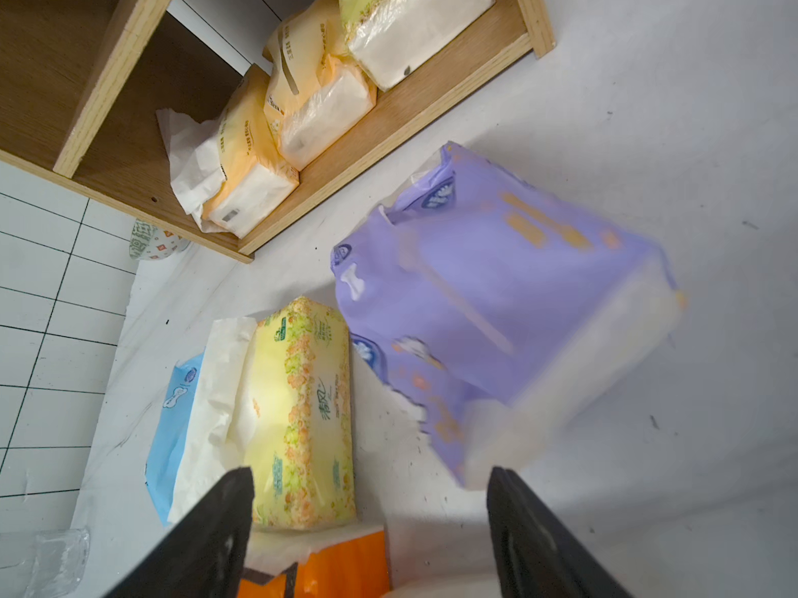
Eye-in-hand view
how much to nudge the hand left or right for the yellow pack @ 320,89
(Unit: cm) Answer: Left: 4.1 cm
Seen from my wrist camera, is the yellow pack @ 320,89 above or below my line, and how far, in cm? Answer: Up: 10.2 cm
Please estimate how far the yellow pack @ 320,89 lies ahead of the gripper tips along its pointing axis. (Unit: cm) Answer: Around 22.9 cm
